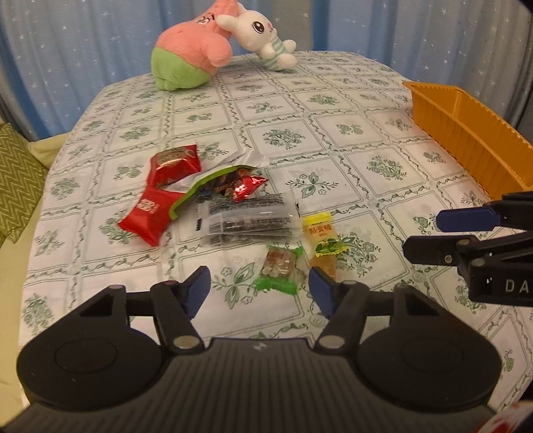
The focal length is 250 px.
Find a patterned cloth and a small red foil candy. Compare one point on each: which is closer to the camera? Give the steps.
Patterned cloth: at (337, 133), depth ~ 32.0 cm
Small red foil candy: at (247, 185), depth ~ 21.6 cm
Compare the depths: 21.6 < 32.0
Closer: small red foil candy
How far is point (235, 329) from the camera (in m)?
0.162
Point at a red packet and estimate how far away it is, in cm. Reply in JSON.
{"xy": [149, 218], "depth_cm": 19.9}
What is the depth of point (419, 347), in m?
0.050
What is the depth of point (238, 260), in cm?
20.0
